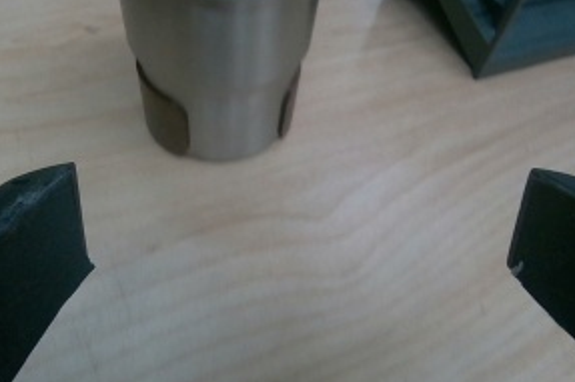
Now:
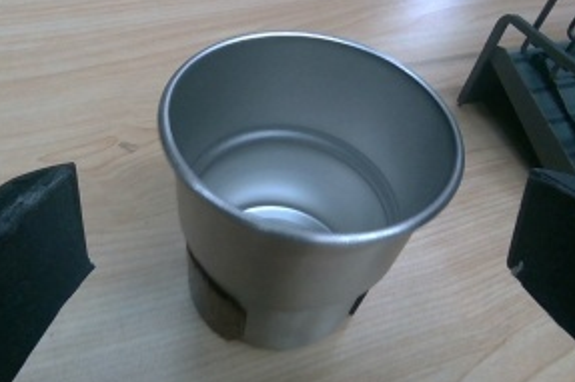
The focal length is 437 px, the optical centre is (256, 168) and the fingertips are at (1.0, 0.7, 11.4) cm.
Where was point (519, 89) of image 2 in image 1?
out of view
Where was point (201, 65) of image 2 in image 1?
out of view
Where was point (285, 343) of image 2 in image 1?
[226, 150]
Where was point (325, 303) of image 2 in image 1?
[249, 87]
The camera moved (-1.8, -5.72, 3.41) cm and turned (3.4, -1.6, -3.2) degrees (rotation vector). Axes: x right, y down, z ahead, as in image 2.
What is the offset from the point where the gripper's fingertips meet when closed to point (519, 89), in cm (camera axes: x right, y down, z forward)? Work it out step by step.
Same point in image 1: out of view, so can't triangulate
Depth ~ 21.7 cm
Right of the camera ~ 13.2 cm
Down from the camera ~ -4.0 cm
From the fingertips = (right, down, depth) - fingertips = (13.2, -4.0, 21.7) - (1.0, 0.7, 11.4) = (12.2, -4.7, 10.3) cm
Between the fingers? no
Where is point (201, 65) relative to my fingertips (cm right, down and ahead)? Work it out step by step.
Same point in image 1: out of view, so can't triangulate
Depth ~ 12.5 cm
Right of the camera = (x - centre x) * depth / focal length = (201 - 256) * 12.5 / 437 = -1.6 cm
Down from the camera = (y - centre y) * depth / focal length = (65 - 168) * 12.5 / 437 = -2.9 cm
From the fingertips = (right, down, depth) - fingertips = (-1.6, -2.9, 12.5) - (1.0, 0.7, 11.4) = (-2.6, -3.6, 1.1) cm
Between the fingers? no
